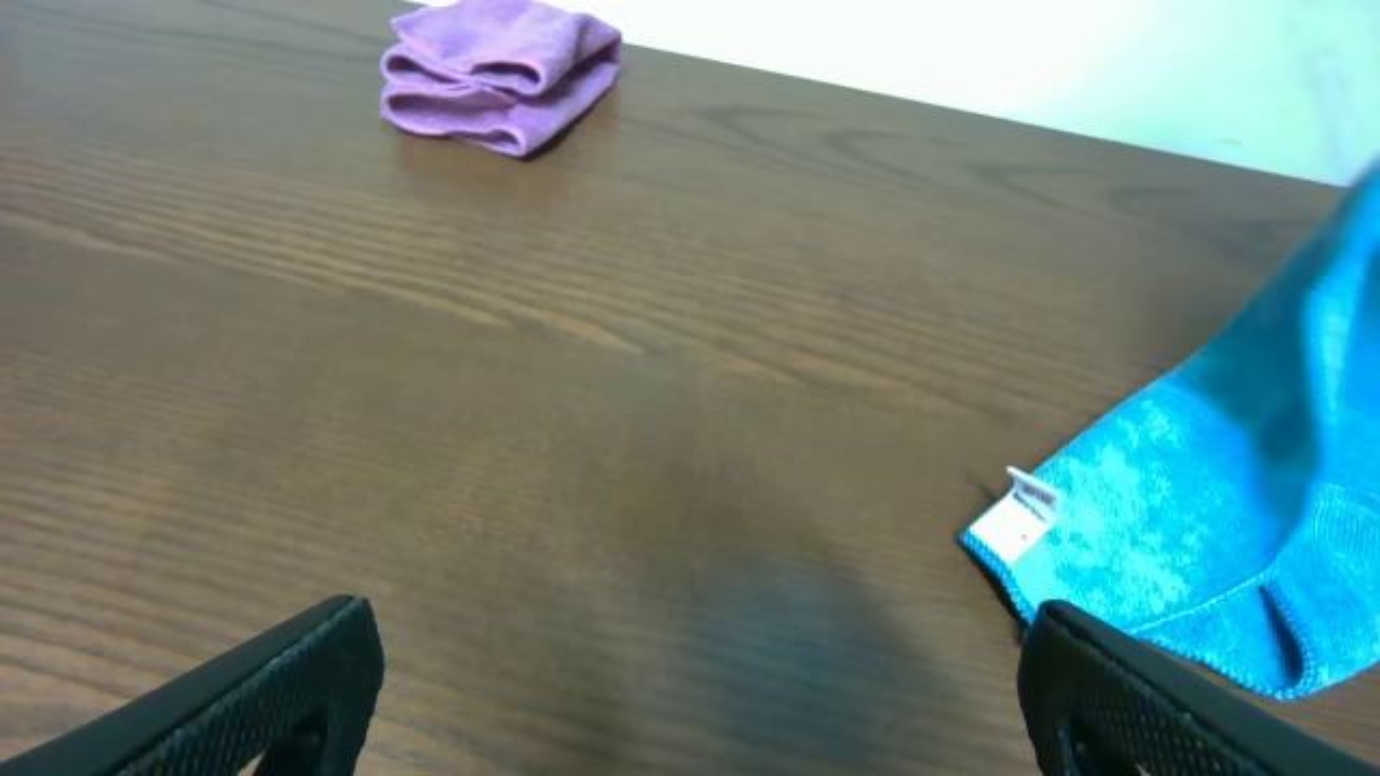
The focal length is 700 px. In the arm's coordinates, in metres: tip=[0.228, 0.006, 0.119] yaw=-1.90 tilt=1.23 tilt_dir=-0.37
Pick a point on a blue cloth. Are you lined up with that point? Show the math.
Blue cloth: at (1210, 546)
Where the gripper would land if lowered vertically: below the image
Error right in the image ≈ 0.233 m
Error up in the image ≈ 0.113 m
Image right, in the arm's axes = (cos(yaw), sin(yaw)) = (cos(-1.90), sin(-1.90)) = (-0.323, -0.946)
Image up, in the arm's axes = (-sin(yaw), cos(yaw)) = (0.946, -0.323)
Move = error right × image right + error up × image up = 0.233 × (-0.323, -0.946) + 0.113 × (0.946, -0.323) = (0.032, -0.257) m
New position = tip + move = (0.228, 0.006) + (0.032, -0.257) = (0.260, -0.251) m
Length of the move = √(0.032² + (-0.257)²) = 0.259 m
Lined up (within 0.02 m)? 0.259 ≥ 0.02, so no
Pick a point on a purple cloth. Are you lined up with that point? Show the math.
Purple cloth: at (501, 65)
Where the gripper would land if lowered vertically: below the image
Error right in the image ≈ -0.105 m
Error up in the image ≈ 0.373 m
Image right, in the arm's axes = (cos(yaw), sin(yaw)) = (cos(-1.90), sin(-1.90)) = (-0.323, -0.946)
Image up, in the arm's axes = (-sin(yaw), cos(yaw)) = (0.946, -0.323)
Move = error right × image right + error up × image up = -0.105 × (-0.323, -0.946) + 0.373 × (0.946, -0.323) = (0.387, -0.021) m
New position = tip + move = (0.228, 0.006) + (0.387, -0.021) = (0.615, -0.015) m
Length of the move = √(0.387² + (-0.021)²) = 0.388 m
Lined up (within 0.02 m)? 0.388 ≥ 0.02, so no
